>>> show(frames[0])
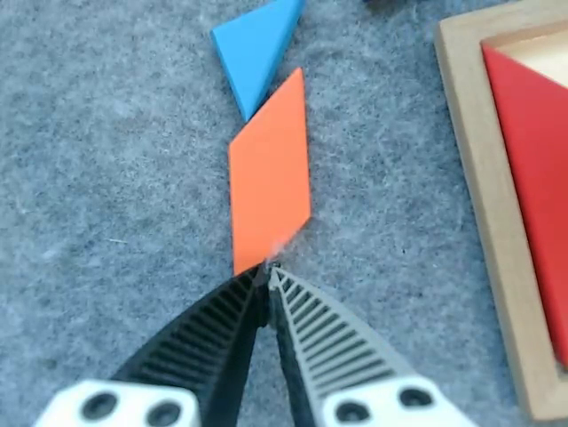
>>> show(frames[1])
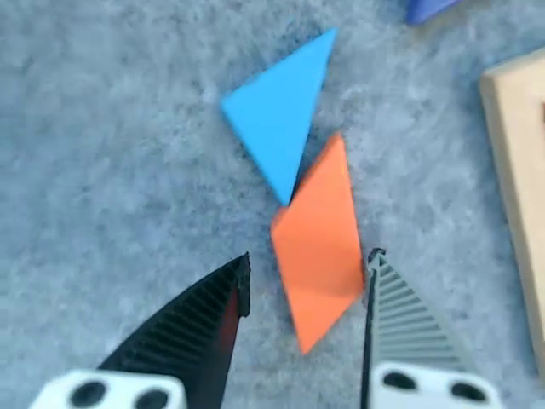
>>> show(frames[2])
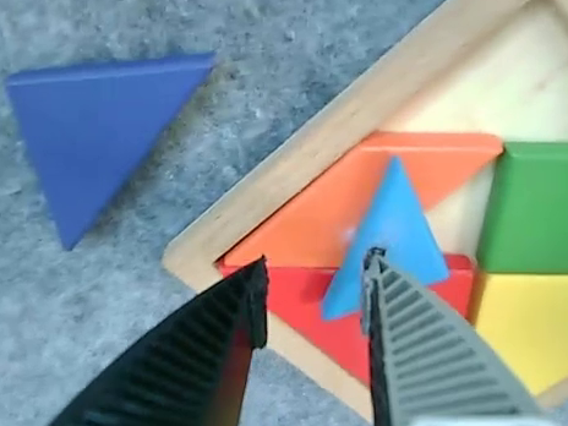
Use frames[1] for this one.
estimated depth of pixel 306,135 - 10 centimeters.
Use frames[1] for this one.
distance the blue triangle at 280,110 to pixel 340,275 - 5 centimeters.
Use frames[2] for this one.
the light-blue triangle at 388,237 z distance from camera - 14 centimeters.
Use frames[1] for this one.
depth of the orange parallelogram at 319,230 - 11 centimeters.
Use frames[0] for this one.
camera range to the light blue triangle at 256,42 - 13 centimeters.
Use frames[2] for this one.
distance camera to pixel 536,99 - 13 centimeters.
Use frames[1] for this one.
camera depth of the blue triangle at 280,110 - 10 centimeters.
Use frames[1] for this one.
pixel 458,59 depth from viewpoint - 10 centimeters.
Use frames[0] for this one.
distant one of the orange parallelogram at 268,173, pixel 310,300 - The orange parallelogram at 268,173.
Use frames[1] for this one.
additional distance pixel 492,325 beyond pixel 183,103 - 3 centimeters.
